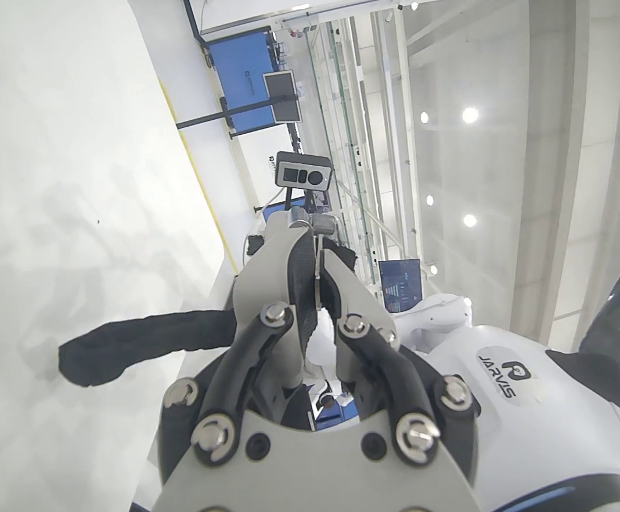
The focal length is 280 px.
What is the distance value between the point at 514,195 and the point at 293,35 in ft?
13.467

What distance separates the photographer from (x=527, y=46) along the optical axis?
10.195ft

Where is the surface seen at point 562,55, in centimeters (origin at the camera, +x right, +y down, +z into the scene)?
(298.1, -236.7, 289.9)

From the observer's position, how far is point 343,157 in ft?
18.287

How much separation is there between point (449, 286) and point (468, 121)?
10.429 ft

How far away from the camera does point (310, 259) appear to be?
0.125 metres

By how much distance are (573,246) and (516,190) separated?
3.444ft

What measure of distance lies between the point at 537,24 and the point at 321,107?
3.294 meters

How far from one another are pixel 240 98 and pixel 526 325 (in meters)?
6.095

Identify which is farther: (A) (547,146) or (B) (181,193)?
(A) (547,146)

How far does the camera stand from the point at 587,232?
10.443 feet

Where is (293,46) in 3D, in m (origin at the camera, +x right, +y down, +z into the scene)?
(-0.283, -3.552, 4.514)

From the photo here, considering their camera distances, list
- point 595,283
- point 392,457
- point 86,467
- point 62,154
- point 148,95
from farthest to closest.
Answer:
point 595,283
point 148,95
point 62,154
point 86,467
point 392,457

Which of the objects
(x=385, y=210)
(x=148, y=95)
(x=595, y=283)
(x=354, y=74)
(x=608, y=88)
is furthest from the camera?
(x=385, y=210)

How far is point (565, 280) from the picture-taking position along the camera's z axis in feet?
11.927

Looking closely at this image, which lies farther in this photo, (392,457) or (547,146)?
(547,146)

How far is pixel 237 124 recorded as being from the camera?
4304 millimetres

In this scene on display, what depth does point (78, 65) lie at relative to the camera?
0.337 metres

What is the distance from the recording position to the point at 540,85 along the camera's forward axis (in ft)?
10.512

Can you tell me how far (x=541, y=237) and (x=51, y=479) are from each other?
17.298 ft

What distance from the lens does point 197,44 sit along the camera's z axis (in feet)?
12.575

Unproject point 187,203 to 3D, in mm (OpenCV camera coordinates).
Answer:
(-262, -113, 592)

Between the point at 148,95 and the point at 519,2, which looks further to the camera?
the point at 519,2
